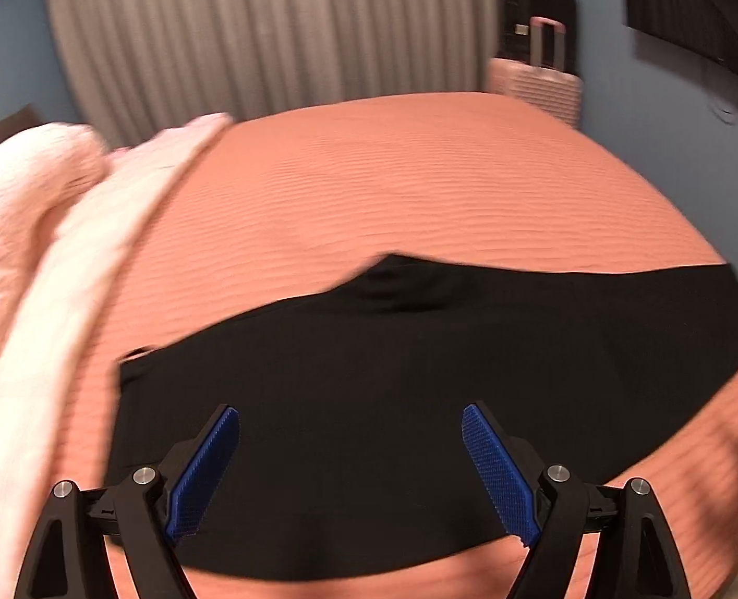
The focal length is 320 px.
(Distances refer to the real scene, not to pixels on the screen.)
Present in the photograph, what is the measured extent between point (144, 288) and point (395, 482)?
42.9cm

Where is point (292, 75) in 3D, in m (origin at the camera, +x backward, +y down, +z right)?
(-1.260, -1.087, -0.350)

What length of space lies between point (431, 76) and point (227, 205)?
55.28 inches

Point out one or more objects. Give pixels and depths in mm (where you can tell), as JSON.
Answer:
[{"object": "pink quilt", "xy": [63, 285]}, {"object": "black pants", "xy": [402, 390], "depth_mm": 286}, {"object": "bed", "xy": [402, 181], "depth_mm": 528}]

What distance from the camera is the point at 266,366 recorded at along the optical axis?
0.303 meters

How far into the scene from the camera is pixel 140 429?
254mm

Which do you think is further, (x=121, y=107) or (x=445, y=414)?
(x=121, y=107)

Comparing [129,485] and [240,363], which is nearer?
[129,485]

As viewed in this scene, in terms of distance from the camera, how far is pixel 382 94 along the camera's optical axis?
142.9 cm

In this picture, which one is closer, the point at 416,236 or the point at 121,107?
the point at 416,236

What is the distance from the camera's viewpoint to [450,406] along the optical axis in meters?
0.272

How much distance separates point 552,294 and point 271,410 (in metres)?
0.328

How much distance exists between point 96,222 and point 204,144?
17.16 inches

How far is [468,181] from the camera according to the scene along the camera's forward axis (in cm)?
51.5

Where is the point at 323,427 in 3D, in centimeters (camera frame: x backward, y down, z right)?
(-26.4, 11.1, -3.9)

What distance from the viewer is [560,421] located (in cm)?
25.1

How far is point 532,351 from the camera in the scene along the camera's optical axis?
302 mm

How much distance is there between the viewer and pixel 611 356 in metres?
0.288
